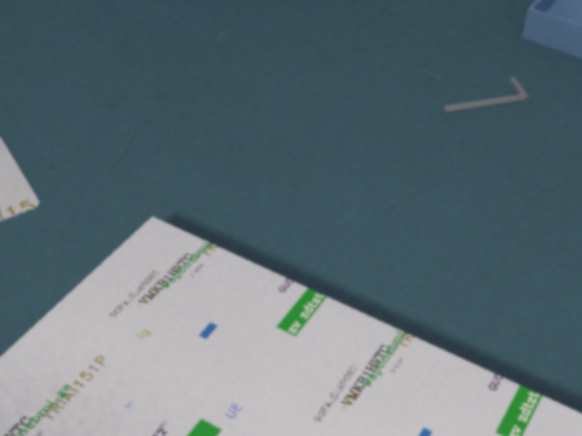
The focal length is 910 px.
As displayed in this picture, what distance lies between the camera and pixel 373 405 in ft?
0.943

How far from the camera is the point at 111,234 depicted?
0.379 meters

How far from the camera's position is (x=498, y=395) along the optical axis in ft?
0.949

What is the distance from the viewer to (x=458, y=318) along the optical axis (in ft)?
1.131

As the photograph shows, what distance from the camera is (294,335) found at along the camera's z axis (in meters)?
0.308

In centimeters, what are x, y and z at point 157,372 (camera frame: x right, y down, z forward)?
(-4.2, 4.9, 29.8)

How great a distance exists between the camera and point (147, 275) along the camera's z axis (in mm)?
328

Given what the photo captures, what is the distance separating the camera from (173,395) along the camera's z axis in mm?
292

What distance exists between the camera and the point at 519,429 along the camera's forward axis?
0.918 ft

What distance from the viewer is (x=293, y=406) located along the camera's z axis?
0.288 meters
